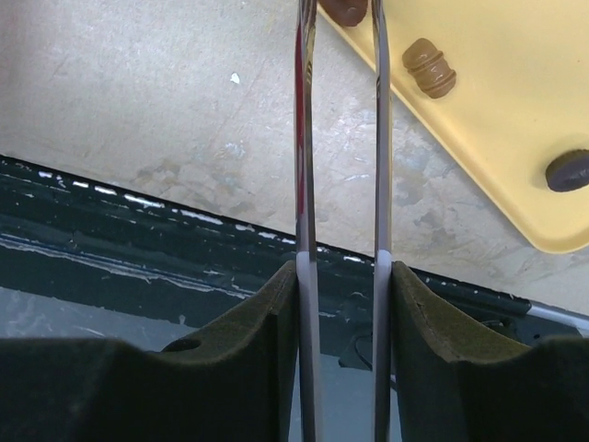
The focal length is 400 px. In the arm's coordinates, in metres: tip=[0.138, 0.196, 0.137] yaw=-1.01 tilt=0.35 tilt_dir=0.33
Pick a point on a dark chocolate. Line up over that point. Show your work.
Dark chocolate: at (576, 168)
Where the gripper would land: (331, 144)
Gap right in the image ≈ 0.160 m
Gap up in the image ≈ -0.014 m
Image right, in the arm's axes = (cos(yaw), sin(yaw)) = (cos(-1.01), sin(-1.01)) = (0.532, -0.847)
Image up, in the arm's axes = (-sin(yaw), cos(yaw)) = (0.847, 0.532)
Move = gap right × image right + gap up × image up = 0.160 × (0.532, -0.847) + (-0.014) × (0.847, 0.532) = (0.073, -0.143) m
Target = tip + move = (0.138, 0.196) + (0.073, -0.143) = (0.211, 0.053) m
Length of the move = √(0.073² + (-0.143)²) = 0.161 m
Lined up to begin with (within 0.02 m)? 0.161 ≥ 0.02, so no
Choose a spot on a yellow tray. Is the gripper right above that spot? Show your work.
Yellow tray: at (558, 60)
Where the gripper would land: (331, 144)
Gap right in the image ≈ 0.138 m
Gap up in the image ≈ 0.050 m
Image right, in the arm's axes = (cos(yaw), sin(yaw)) = (cos(-1.01), sin(-1.01)) = (0.532, -0.847)
Image up, in the arm's axes = (-sin(yaw), cos(yaw)) = (0.847, 0.532)
Move = gap right × image right + gap up × image up = 0.138 × (0.532, -0.847) + 0.050 × (0.847, 0.532) = (0.116, -0.090) m
Target = tip + move = (0.138, 0.196) + (0.116, -0.090) = (0.254, 0.106) m
Length of the move = √(0.116² + (-0.090)²) = 0.147 m
Lined up (within 0.02 m)? 0.147 ≥ 0.02, so no
